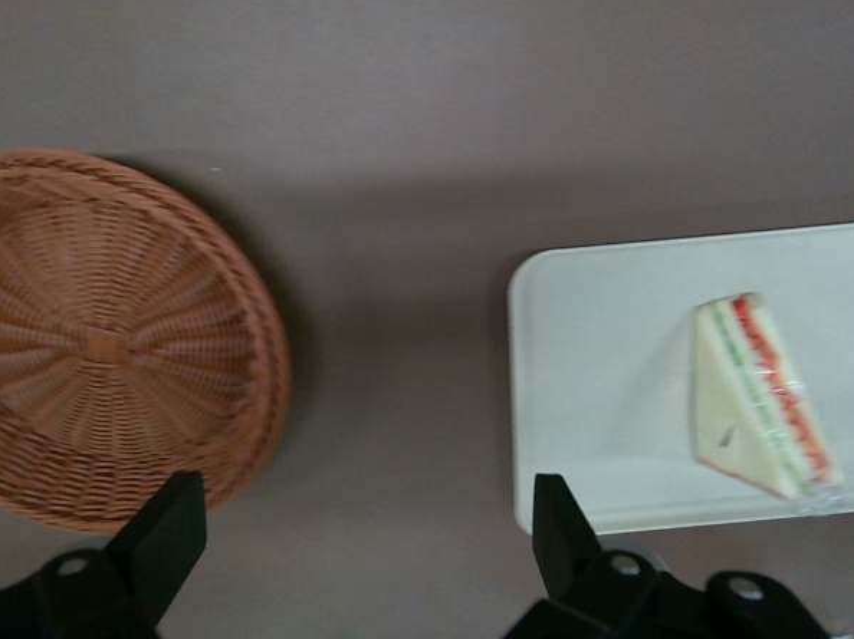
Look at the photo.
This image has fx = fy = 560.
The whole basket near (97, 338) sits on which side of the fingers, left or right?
Left.
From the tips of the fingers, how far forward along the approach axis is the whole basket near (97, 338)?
26.5 cm.
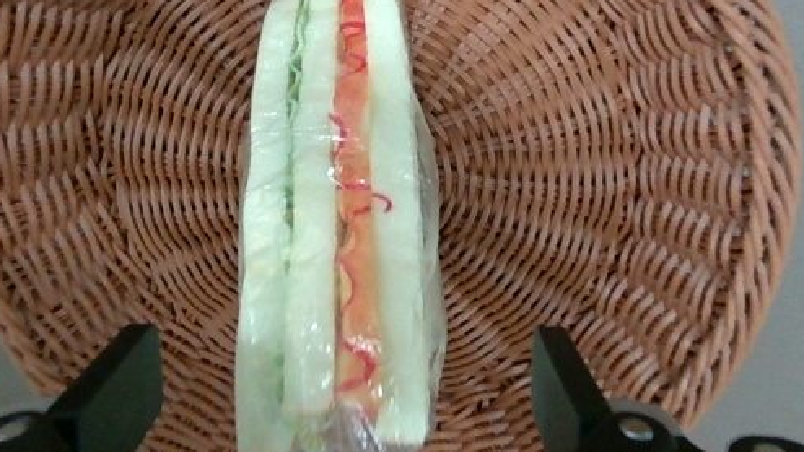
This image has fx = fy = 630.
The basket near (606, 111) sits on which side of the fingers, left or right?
Right.
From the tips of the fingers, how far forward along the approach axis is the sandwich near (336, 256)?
0.5 cm.
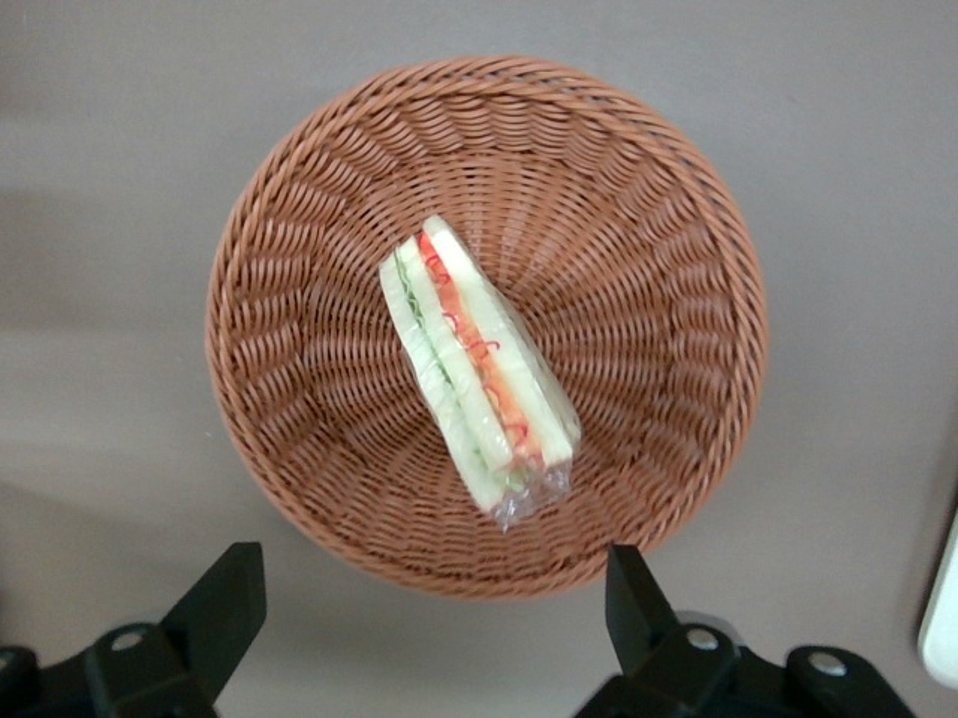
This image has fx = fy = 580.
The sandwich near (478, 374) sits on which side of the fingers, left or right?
Right.
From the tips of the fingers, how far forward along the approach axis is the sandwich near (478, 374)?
10.1 cm.
